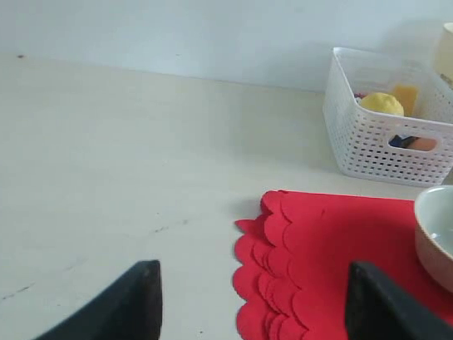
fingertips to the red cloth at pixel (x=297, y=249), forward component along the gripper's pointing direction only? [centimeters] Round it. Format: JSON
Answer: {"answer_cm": 22}
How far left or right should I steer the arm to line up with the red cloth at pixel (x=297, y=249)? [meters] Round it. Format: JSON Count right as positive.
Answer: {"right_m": 0.04}
